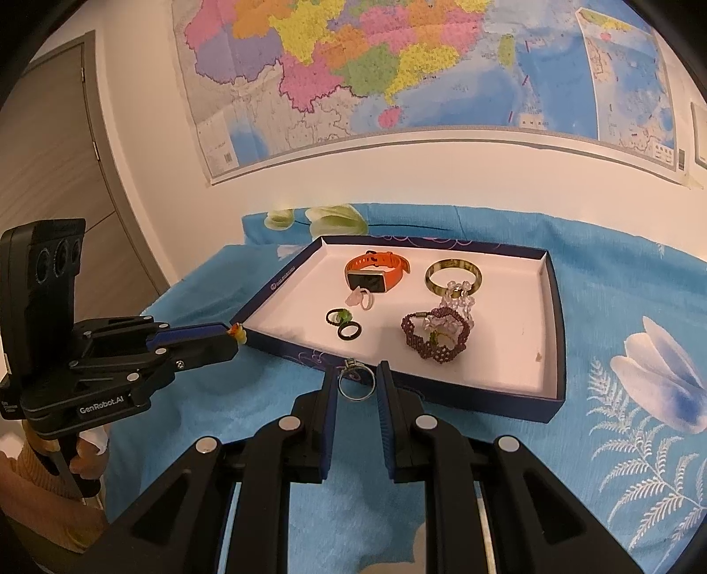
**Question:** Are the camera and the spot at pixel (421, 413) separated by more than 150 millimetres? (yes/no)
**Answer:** no

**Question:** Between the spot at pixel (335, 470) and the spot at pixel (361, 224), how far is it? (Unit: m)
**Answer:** Around 0.350 metres, point to point.

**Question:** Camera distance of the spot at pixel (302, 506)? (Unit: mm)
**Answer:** I'd say 136 millimetres.

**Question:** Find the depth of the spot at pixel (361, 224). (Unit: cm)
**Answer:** The camera is 41.1 centimetres from the spot at pixel (361, 224).

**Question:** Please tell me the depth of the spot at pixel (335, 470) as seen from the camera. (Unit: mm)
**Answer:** The depth is 154 millimetres.

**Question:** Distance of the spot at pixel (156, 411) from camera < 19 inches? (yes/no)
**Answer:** yes

